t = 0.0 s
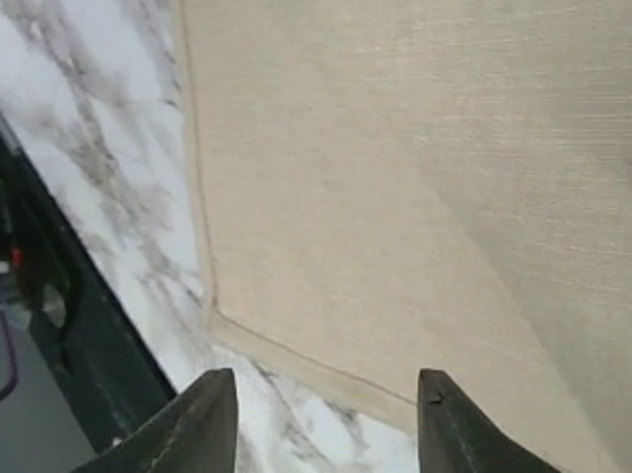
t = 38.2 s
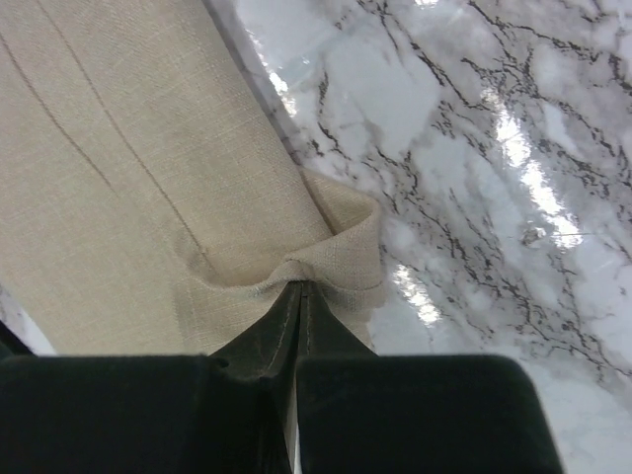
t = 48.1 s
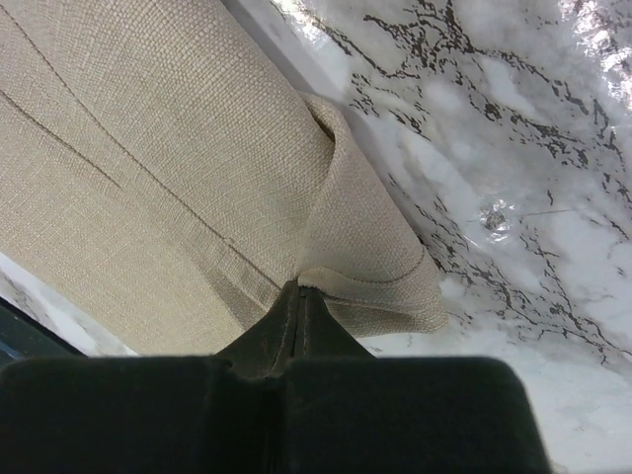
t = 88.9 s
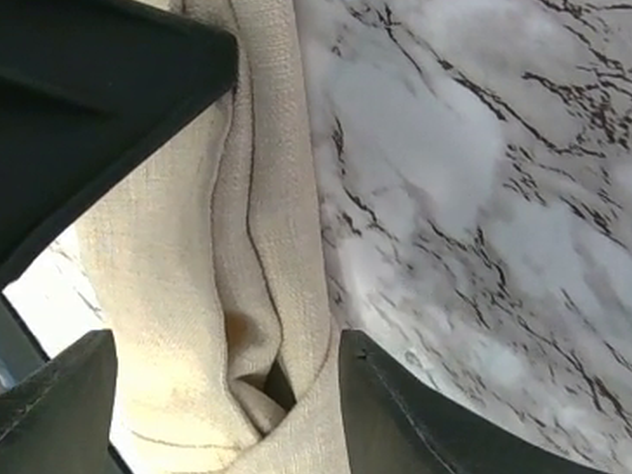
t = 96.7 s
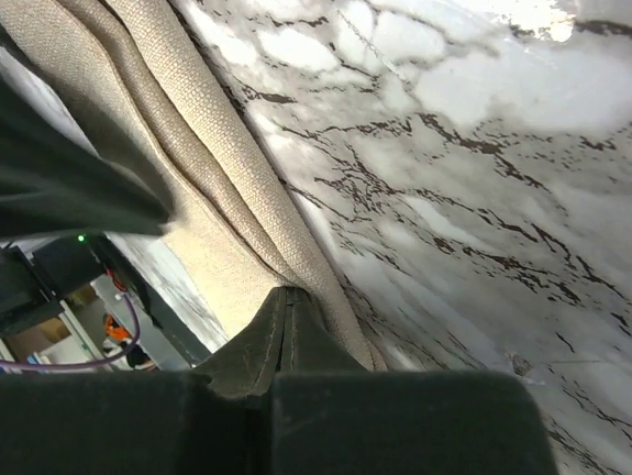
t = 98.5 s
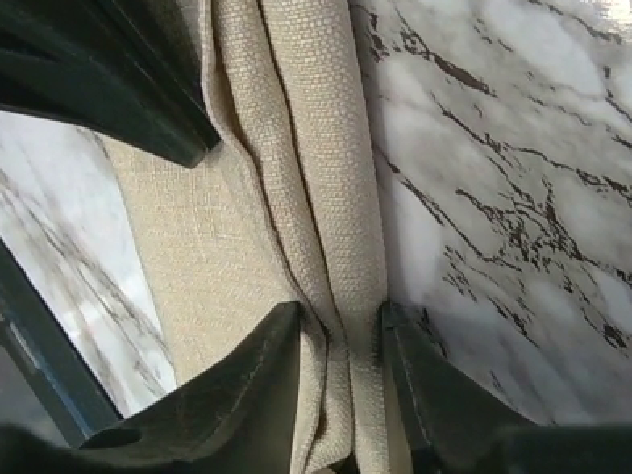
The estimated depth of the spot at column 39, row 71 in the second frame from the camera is 150 mm.
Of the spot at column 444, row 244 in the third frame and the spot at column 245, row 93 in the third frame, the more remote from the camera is the spot at column 444, row 244 in the third frame.
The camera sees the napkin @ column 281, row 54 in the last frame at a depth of 123 mm.
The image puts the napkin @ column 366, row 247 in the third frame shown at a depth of 115 mm.
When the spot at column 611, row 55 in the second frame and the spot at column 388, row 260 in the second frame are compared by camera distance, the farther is the spot at column 388, row 260 in the second frame.
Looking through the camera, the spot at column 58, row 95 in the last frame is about 147 mm away.
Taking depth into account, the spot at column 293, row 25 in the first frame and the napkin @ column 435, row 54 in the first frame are 69 mm apart.
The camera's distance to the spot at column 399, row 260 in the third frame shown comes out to 117 mm.
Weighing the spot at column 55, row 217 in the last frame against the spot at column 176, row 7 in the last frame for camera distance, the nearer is the spot at column 176, row 7 in the last frame.
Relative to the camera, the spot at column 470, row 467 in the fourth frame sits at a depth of 76 mm.
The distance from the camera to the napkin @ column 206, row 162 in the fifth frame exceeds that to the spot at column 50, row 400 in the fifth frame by 99 mm.
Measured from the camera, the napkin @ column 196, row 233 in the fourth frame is 171 mm away.
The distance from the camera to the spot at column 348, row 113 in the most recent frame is 124 mm.
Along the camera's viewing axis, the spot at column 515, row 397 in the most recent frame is 134 mm out.
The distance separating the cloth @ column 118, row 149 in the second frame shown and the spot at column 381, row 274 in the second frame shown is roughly 118 mm.
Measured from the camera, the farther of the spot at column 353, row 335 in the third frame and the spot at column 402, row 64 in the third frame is the spot at column 353, row 335 in the third frame.
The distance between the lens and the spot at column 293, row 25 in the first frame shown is 300 mm.
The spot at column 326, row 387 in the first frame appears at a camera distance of 333 mm.
